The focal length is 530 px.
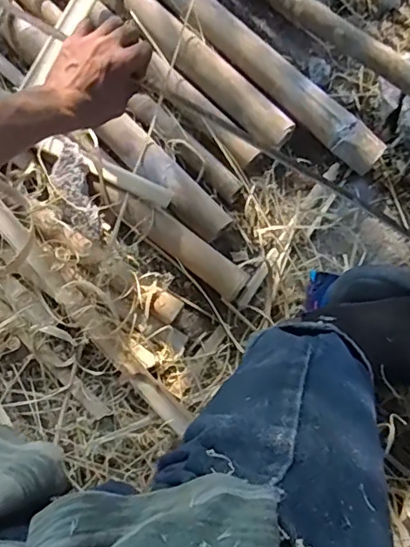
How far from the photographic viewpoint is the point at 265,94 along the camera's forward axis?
73.6 cm

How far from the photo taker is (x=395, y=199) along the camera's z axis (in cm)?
74.9

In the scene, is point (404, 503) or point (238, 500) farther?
point (404, 503)

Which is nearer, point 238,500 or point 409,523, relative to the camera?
point 238,500

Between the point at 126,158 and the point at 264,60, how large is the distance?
0.230 m

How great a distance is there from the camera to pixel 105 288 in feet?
2.136

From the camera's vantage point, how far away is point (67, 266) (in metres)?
0.642

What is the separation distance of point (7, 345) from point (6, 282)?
0.078 metres

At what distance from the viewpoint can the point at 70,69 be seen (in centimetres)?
54.3

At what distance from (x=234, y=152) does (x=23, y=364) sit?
0.389 meters

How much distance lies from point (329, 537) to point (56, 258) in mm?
493

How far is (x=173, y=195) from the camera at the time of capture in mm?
671

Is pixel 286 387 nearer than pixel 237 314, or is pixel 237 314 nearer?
pixel 286 387

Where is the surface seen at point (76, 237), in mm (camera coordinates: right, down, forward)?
(-162, -46, 658)

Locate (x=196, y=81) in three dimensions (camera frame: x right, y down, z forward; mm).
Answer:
(-13, -262, 723)

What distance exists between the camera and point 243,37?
2.394 ft

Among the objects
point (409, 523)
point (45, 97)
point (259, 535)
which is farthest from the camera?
point (409, 523)

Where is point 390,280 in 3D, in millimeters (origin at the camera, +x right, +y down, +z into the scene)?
(208, 7, 625)

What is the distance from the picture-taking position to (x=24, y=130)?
18.89 inches

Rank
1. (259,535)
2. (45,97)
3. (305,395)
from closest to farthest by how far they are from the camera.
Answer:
(259,535) → (305,395) → (45,97)

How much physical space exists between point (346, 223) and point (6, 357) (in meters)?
0.475

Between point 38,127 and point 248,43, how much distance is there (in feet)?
1.199

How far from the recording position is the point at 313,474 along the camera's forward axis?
244mm
